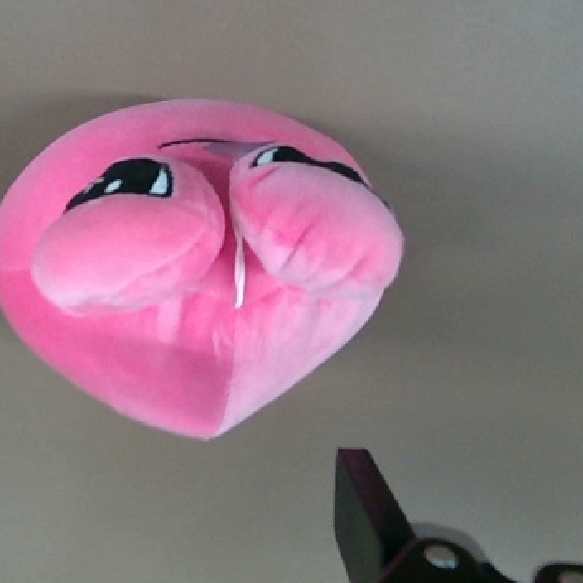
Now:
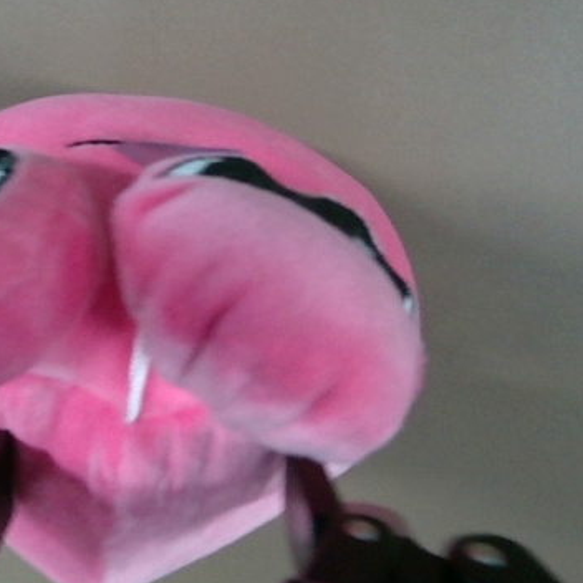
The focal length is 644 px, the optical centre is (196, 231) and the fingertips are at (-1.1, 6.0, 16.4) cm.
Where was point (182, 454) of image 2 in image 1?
[269, 322]
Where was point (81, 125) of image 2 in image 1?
[162, 131]
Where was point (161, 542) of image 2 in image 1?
[260, 381]
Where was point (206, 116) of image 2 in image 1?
[235, 113]
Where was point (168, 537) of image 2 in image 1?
[264, 378]
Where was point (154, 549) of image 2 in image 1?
[255, 385]
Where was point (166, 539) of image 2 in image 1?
[263, 379]
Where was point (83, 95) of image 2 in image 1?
[143, 106]
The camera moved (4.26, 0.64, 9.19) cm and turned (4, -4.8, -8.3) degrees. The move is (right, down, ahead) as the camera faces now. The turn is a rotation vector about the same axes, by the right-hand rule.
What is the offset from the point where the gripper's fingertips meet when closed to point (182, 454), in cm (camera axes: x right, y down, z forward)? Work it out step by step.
Match in image 1: (269, 322)
Lens distortion: small
With the camera's turn undone = (269, 322) rotated by (-4, 4.8, 8.3) degrees = (308, 384)
Disparity in x = 308 - 182 = 126 px
Pixels from centre = 308 - 196 = 112 px
Depth = (focal length * move right - pixels from centre * move ahead) / disparity = (644 * 4.26 - 112 * 9.19) / 126 = (2743.44 - 1029.28) / 126 = 1714.16 / 126 = 13.6 cm
Right of the camera = (x - centre x) * depth / focal length = (182 - 196) * 13.6 / 644 = -0.3 cm
Down from the camera = (y - centre y) * depth / focal length = (454 - 231) * 13.6 / 644 = 4.7 cm
Offset = (right, down, depth) - fingertips = (-0.3, 4.7, 13.6) - (-1.1, 6.0, 16.4) = (0.8, -1.3, -2.8) cm
Between the fingers? maybe
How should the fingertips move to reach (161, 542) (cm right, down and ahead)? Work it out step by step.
Match in image 1: (260, 381)
Lens distortion: small
With the camera's turn undone = (260, 381) rotated by (-4, 4.8, 8.3) degrees = (290, 443)
Disparity in x = 290 - 161 = 129 px
Pixels from centre = 290 - 196 = 94 px
Depth = (focal length * move right - pixels from centre * move ahead) / disparity = (644 * 4.26 - 94 * 9.19) / 129 = (2743.44 - 863.86) / 129 = 1879.58 / 129 = 14.6 cm
Right of the camera = (x - centre x) * depth / focal length = (161 - 196) * 14.6 / 644 = -0.8 cm
Down from the camera = (y - centre y) * depth / focal length = (542 - 231) * 14.6 / 644 = 7.1 cm
Offset = (right, down, depth) - fingertips = (-0.8, 7.1, 14.6) - (-1.1, 6.0, 16.4) = (0.3, 1.1, -1.8) cm
Between the fingers? yes
